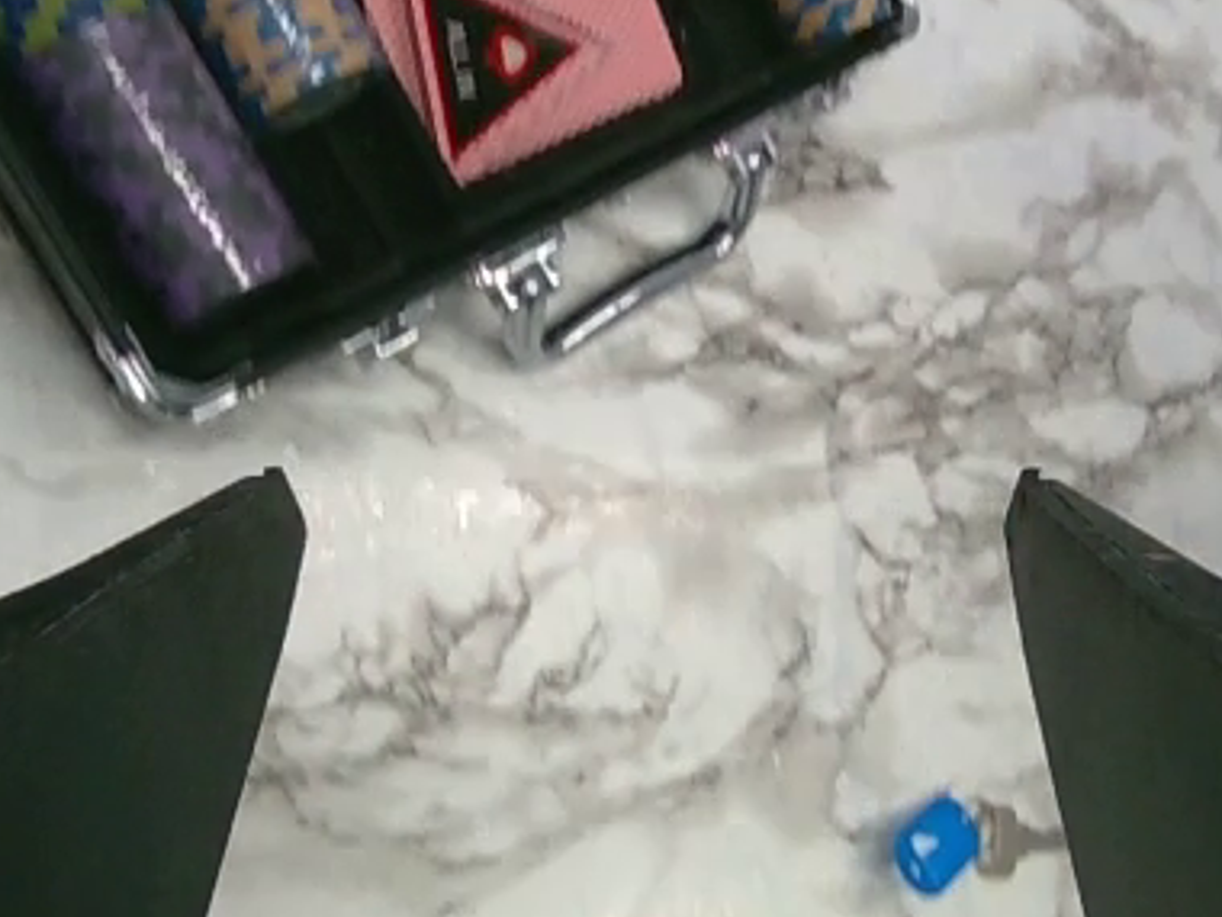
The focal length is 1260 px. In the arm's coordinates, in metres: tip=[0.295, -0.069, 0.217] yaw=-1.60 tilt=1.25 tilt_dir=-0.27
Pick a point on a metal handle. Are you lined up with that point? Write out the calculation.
Metal handle: pixel (519, 284)
Spot straight below the gripper: (197, 626)
Offset right in the image ≈ 0.064 m
Offset up in the image ≈ 0.092 m
Image right, in the arm's axes = (cos(yaw), sin(yaw)) = (cos(-1.60), sin(-1.60)) = (-0.029, -1.000)
Image up, in the arm's axes = (-sin(yaw), cos(yaw)) = (1.000, -0.029)
Move = offset right × image right + offset up × image up = 0.064 × (-0.029, -1.000) + 0.092 × (1.000, -0.029) = (0.090, -0.067) m
Target = tip + move = (0.295, -0.069) + (0.090, -0.067) = (0.385, -0.136) m
Length of the move = √(0.090² + (-0.067)²) = 0.112 m
Lined up (within 0.02 m)? 0.112 ≥ 0.02, so no
